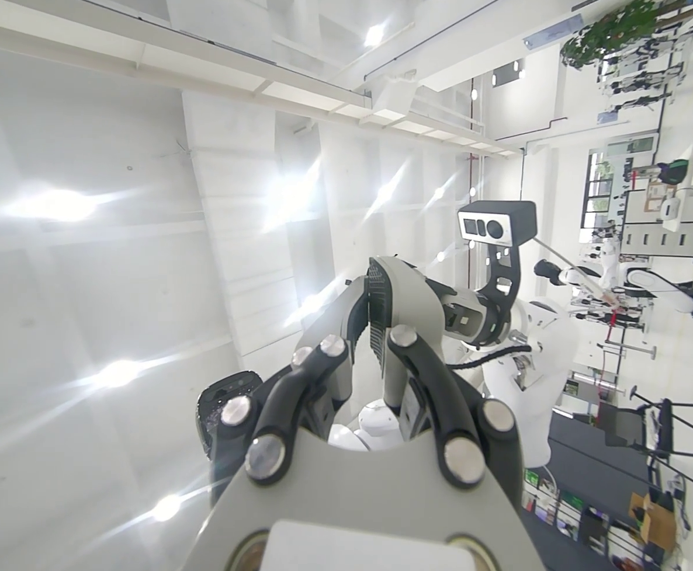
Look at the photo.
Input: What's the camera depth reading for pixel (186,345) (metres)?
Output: Roughly 2.77 metres
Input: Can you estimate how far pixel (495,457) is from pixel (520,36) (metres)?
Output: Roughly 2.88 metres
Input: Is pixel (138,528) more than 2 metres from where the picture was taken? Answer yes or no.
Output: Yes
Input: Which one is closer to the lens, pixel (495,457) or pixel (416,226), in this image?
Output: Pixel (495,457)
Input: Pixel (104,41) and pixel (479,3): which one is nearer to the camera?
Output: Pixel (104,41)
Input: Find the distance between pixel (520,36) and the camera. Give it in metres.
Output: Roughly 1.77 metres
